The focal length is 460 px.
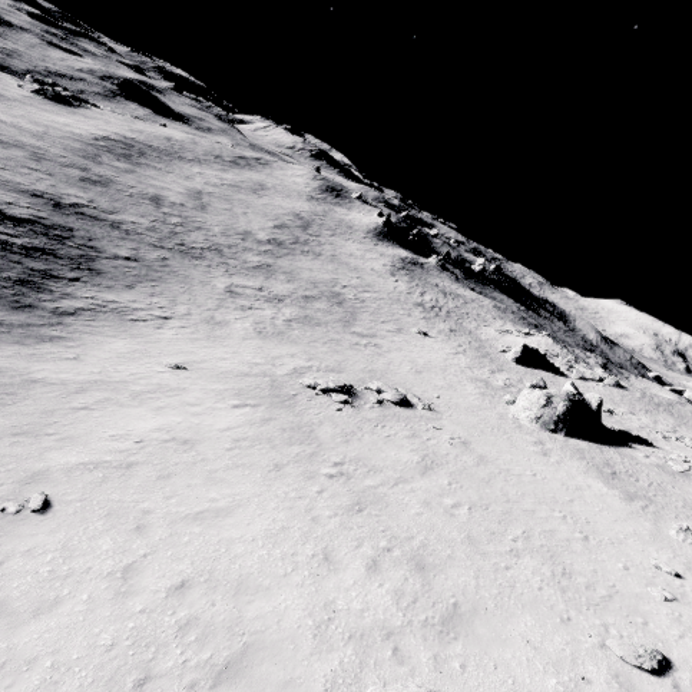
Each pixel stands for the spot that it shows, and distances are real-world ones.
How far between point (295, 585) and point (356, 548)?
2.04 metres

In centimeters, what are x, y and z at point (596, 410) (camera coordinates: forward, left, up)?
(2710, -1486, -381)

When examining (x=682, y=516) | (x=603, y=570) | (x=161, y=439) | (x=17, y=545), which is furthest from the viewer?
(x=682, y=516)

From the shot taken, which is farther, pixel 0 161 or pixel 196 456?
pixel 0 161

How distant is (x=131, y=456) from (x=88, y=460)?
43.3 inches

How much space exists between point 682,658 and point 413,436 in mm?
11224

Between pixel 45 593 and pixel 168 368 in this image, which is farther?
pixel 168 368

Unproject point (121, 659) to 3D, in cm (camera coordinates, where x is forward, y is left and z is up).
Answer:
(739, 356, -497)

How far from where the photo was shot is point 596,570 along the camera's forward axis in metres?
12.3

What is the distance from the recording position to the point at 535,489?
16678 mm

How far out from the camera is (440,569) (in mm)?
10975

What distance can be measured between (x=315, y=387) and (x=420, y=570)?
12965mm

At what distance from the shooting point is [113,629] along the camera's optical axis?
25.8 ft

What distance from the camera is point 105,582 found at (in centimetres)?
880

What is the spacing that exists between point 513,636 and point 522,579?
2.18m

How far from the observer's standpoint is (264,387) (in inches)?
857

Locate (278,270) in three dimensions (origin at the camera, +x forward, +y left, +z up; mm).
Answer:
(53170, 7796, 8838)

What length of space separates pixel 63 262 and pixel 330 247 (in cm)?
4720

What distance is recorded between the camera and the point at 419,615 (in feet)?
30.9

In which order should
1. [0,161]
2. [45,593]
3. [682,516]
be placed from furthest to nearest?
[0,161]
[682,516]
[45,593]

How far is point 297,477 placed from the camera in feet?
46.3

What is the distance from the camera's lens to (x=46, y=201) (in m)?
37.6

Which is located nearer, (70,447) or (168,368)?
(70,447)
